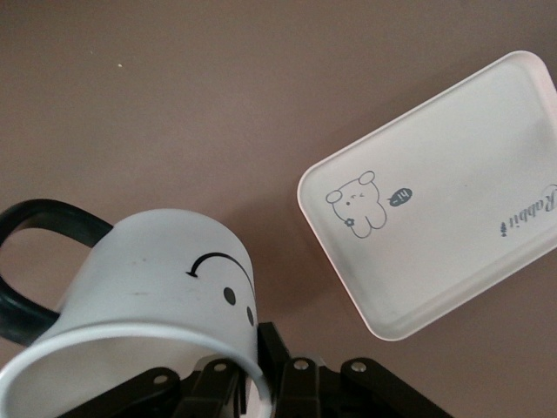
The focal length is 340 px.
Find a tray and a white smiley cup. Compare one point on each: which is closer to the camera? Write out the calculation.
Tray: pixel (430, 209), depth: about 37.3 cm
White smiley cup: pixel (161, 293), depth: about 11.4 cm
Comparison: 11.4 < 37.3
Closer to the camera: white smiley cup
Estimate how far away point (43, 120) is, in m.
0.330
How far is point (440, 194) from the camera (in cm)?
37.2
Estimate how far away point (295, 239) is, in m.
0.364
